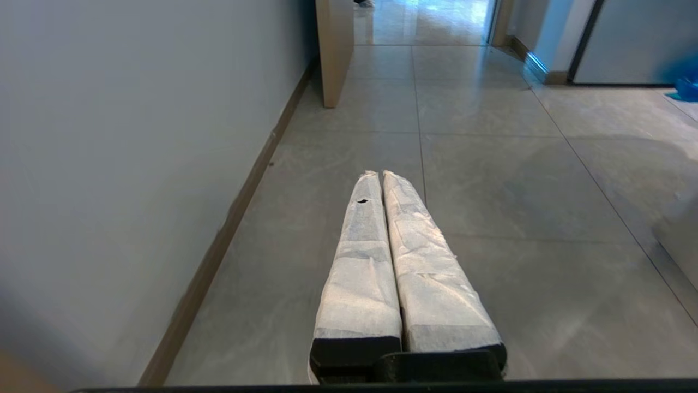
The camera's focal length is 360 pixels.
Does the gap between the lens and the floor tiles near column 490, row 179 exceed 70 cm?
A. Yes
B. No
A
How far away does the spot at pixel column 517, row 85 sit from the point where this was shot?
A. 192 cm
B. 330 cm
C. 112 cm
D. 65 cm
A
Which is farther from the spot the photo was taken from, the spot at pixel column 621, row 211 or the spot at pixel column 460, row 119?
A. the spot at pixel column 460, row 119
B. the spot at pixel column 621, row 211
A
